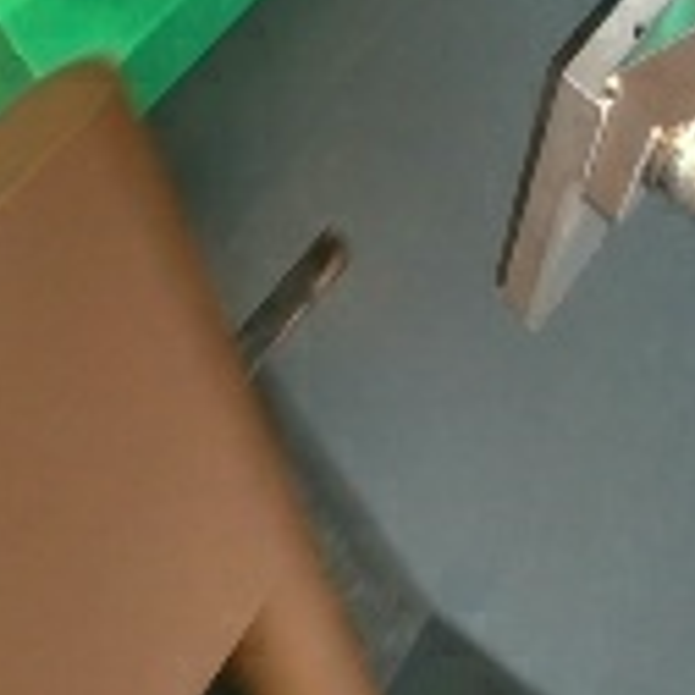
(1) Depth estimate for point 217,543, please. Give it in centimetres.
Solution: 14.8 cm
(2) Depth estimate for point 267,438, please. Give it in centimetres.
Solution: 15.6 cm
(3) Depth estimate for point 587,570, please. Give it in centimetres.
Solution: 26.7 cm
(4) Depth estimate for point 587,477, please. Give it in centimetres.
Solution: 27.2 cm
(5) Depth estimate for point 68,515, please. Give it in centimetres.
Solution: 12.6 cm
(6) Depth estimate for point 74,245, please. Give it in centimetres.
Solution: 11.8 cm
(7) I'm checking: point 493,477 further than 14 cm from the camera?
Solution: yes
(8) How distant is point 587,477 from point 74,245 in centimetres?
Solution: 19.4 cm
